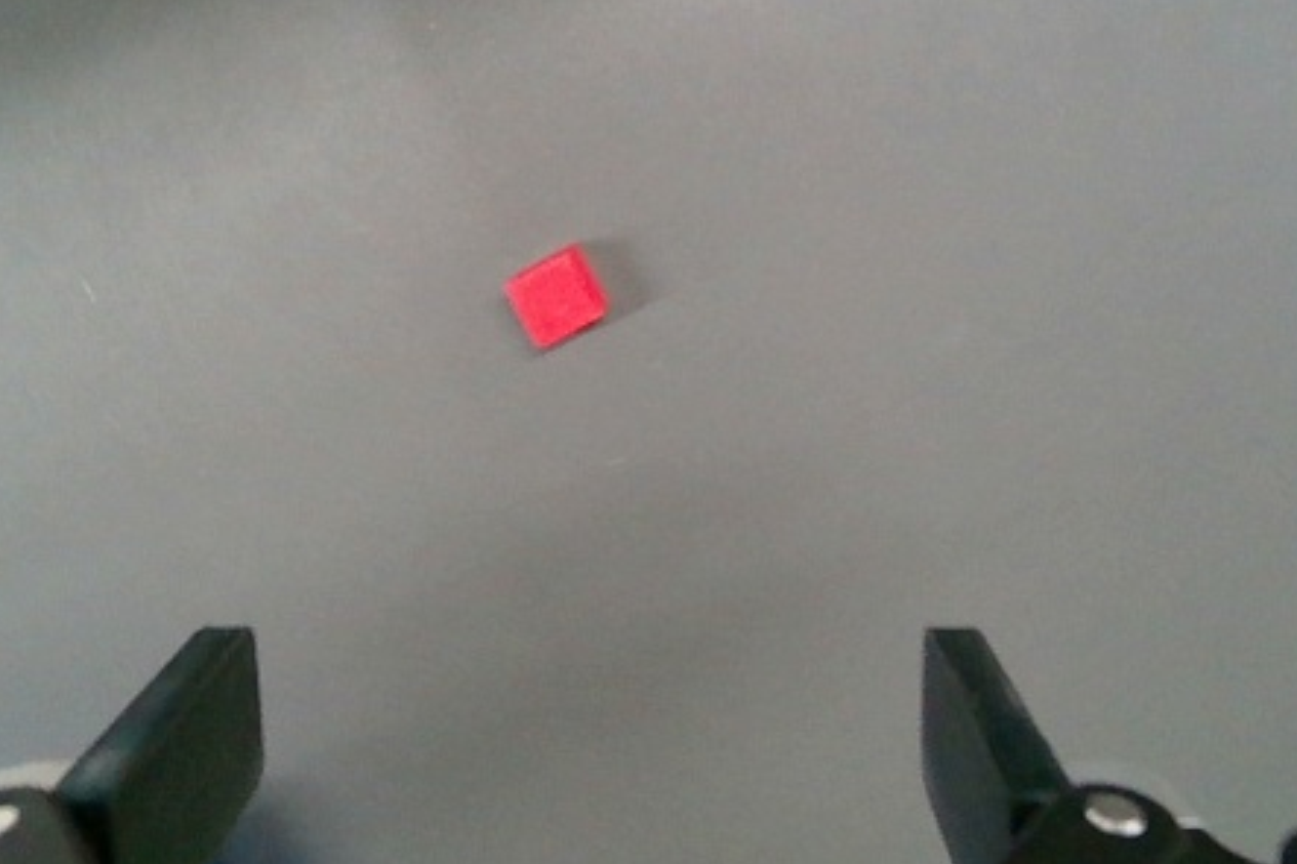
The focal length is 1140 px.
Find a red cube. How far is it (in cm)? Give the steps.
Pixel: (560, 297)
Endpoints: (518, 319), (596, 277)
Span in pixels = √((596 − 518)² + (319 − 277)²) = 89 px
True span ≈ 4.6 cm
Distance = focal length × true span / span in pixels = 1140 × 4.6 / 89 = 58.9 cm
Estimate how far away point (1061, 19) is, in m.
0.560
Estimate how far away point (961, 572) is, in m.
0.597
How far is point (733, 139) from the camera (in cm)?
57.9
